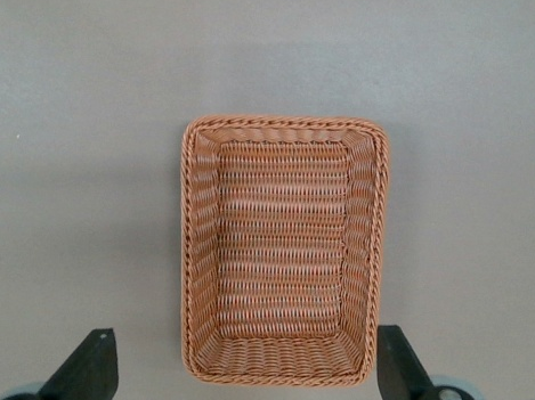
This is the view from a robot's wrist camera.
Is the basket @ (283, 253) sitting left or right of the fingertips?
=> Right.
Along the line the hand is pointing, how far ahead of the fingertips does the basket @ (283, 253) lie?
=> 41.9 centimetres.
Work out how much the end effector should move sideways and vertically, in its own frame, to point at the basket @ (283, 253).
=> Right 2.4 centimetres, down 9.6 centimetres.
